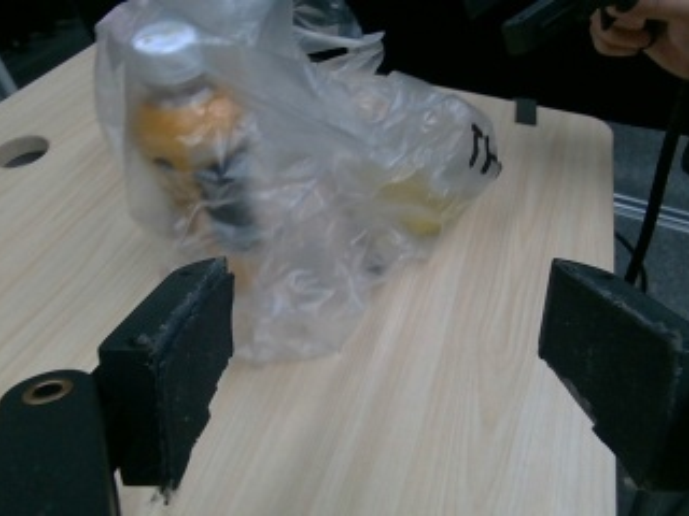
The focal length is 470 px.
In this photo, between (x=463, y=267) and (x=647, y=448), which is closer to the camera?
(x=647, y=448)

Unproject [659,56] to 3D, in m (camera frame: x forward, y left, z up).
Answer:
(0.355, -0.243, 0.155)

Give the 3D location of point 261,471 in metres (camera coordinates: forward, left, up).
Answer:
(0.248, 0.044, -0.114)

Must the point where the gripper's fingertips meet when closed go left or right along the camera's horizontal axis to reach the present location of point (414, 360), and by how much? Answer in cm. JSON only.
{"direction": "right", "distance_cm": 3.4}

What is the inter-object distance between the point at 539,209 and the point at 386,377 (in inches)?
7.92

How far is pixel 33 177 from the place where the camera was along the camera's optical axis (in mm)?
406

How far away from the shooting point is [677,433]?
6.8cm

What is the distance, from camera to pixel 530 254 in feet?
1.15

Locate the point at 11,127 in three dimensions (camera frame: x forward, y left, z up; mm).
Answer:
(456, 326, 128)

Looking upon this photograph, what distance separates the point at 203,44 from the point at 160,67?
0.075 ft

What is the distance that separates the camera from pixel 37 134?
450mm

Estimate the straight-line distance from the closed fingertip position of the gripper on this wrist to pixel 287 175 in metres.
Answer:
0.16

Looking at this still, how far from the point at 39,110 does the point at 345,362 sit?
1.388 feet

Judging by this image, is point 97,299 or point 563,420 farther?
point 97,299

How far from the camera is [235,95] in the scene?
237 millimetres

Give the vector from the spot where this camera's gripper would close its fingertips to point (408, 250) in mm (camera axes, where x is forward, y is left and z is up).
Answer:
(200, -32, 13)

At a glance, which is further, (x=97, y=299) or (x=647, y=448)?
(x=97, y=299)

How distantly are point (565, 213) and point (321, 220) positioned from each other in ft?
0.73

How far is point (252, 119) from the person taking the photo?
0.24 meters

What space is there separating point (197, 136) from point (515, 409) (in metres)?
0.23

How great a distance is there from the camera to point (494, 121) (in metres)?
0.47

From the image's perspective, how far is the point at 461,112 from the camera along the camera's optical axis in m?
0.29

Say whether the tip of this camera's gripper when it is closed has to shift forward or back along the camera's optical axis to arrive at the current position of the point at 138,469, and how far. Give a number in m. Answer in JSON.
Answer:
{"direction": "back", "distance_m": 0.044}

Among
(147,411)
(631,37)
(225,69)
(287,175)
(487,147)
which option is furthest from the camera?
(631,37)

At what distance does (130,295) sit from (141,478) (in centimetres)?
28.0

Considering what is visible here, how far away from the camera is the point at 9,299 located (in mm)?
321

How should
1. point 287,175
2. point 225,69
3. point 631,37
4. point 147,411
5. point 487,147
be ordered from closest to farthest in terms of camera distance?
point 147,411 → point 225,69 → point 287,175 → point 487,147 → point 631,37
